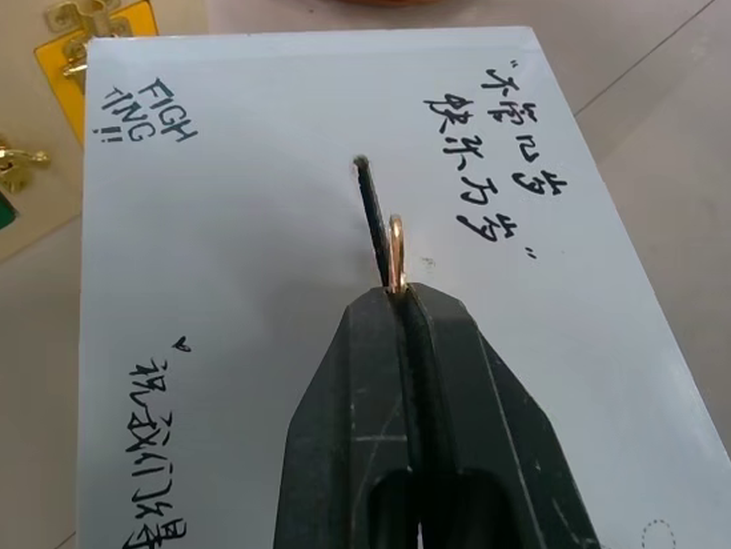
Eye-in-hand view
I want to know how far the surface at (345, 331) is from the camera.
7.6 centimeters.
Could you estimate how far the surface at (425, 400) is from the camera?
6.8 centimeters.
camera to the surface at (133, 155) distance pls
12.8 centimeters.
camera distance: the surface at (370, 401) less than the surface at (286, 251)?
Yes.
